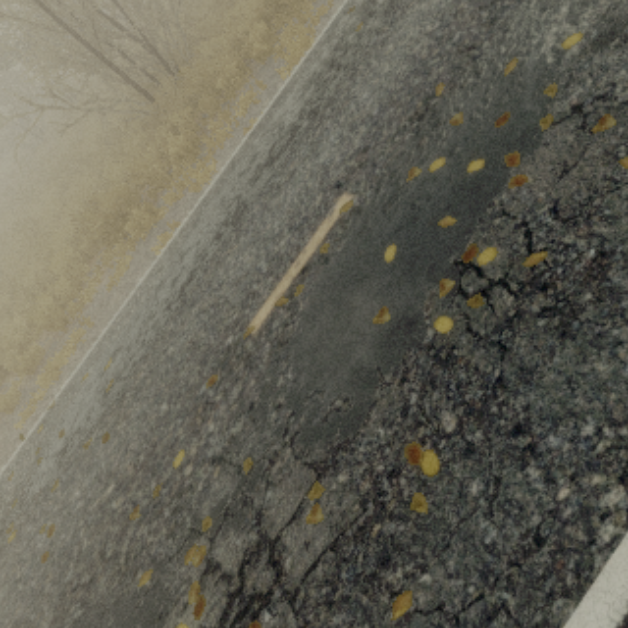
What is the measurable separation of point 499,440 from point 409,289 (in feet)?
4.51

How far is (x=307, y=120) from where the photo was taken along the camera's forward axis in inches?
283

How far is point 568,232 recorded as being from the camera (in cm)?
362

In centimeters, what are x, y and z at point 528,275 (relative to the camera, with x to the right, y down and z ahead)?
(130, -24, 369)

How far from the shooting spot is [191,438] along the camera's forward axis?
554 centimetres

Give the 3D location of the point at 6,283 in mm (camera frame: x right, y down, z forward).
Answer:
(-7019, -776, 14951)

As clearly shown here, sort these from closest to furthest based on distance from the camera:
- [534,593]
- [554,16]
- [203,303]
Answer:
[534,593], [554,16], [203,303]

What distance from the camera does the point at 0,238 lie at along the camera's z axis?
17814 mm

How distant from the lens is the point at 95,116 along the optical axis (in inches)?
729

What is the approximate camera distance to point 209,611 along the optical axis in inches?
172

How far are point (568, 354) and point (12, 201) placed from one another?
22.4 m

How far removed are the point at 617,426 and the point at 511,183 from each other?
6.05 feet

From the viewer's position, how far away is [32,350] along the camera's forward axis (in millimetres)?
10813

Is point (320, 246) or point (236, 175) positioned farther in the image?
point (236, 175)

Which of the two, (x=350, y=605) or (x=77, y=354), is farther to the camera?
(x=77, y=354)

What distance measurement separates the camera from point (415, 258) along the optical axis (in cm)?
450

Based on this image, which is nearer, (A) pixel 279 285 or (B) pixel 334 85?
(A) pixel 279 285

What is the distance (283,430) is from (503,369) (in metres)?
1.80

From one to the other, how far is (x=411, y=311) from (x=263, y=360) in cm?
154

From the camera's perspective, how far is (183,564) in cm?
479

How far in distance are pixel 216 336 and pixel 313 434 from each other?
2025mm

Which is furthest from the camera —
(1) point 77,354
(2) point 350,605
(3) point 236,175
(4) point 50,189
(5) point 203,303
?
(4) point 50,189

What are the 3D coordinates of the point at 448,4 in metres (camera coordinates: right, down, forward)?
(1.35, -3.11, 5.98)
